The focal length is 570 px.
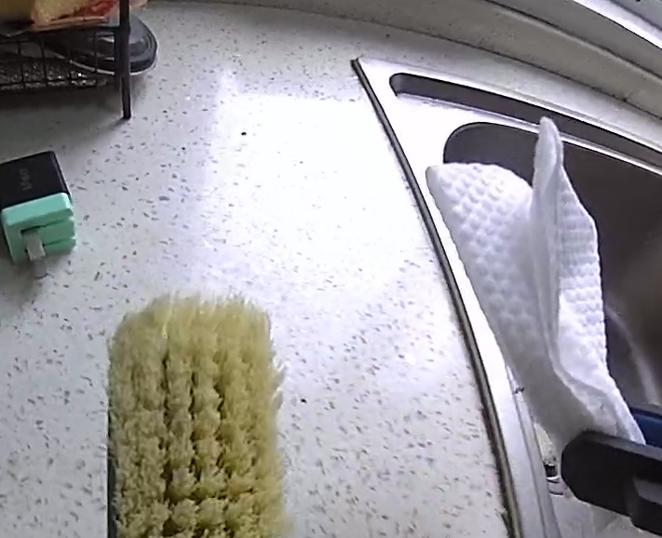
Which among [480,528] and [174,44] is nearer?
[480,528]

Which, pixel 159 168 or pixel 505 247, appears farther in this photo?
pixel 159 168

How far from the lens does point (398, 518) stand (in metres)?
0.208

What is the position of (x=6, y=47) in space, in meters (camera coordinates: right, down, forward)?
(-0.145, -0.119, 0.234)

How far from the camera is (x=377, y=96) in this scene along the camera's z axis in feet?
1.191

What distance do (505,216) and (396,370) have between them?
0.122 m

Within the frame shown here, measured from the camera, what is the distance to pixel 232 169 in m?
0.291

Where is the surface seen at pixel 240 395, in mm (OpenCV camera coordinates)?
(-17, 24, 105)

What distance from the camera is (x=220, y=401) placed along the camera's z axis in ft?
0.340

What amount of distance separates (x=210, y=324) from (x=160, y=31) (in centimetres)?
30.8

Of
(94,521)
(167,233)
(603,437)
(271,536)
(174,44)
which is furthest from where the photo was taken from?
(174,44)

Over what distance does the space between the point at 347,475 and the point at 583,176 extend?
358 millimetres

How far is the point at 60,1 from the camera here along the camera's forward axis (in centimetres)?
23.2

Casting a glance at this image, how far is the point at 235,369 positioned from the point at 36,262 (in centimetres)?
15.1

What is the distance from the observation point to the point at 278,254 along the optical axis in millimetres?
266

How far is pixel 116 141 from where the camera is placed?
28.3cm

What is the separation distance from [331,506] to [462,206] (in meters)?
0.125

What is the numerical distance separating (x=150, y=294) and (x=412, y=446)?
0.126m

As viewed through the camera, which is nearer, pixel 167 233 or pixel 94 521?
pixel 94 521

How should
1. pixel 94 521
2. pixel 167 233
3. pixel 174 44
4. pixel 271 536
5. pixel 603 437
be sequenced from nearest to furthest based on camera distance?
pixel 271 536
pixel 603 437
pixel 94 521
pixel 167 233
pixel 174 44

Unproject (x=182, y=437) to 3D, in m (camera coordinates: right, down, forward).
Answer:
(-0.026, 0.030, 0.096)

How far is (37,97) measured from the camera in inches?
11.43

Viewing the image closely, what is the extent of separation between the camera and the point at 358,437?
0.732 ft
